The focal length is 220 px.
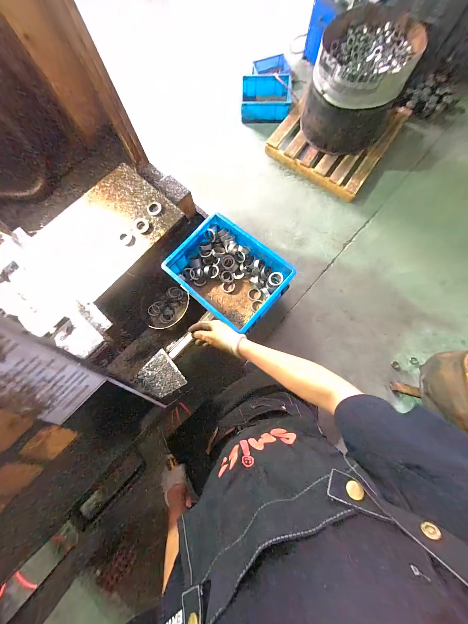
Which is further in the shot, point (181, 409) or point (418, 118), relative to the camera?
point (418, 118)

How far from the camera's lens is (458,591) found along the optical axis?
0.742 ft

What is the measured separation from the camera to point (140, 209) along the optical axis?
2.361ft

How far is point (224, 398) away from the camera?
660 mm

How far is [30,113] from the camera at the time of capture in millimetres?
790

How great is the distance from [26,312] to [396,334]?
1.833 m

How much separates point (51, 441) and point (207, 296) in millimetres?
536

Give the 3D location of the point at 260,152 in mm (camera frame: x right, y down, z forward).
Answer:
(212, -1264, 1725)

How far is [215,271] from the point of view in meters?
0.759

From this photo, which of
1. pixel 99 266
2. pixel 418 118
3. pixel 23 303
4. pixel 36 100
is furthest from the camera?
pixel 418 118

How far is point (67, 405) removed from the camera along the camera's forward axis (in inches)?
12.59

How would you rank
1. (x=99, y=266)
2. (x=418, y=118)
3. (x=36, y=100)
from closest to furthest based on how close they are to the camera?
(x=99, y=266)
(x=36, y=100)
(x=418, y=118)

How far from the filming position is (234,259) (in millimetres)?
734

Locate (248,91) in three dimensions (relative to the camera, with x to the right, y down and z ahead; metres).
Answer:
(0.115, -1.743, 1.724)

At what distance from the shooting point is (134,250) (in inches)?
27.51

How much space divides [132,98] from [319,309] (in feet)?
6.498

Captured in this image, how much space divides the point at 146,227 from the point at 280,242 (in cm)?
113.6

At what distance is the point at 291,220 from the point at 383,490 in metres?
1.622

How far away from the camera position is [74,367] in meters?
0.309

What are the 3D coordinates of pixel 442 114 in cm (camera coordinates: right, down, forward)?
(154.4, -146.4, 161.6)

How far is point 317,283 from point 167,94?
1816mm

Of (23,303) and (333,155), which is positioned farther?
(333,155)

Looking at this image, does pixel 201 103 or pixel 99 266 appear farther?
pixel 201 103
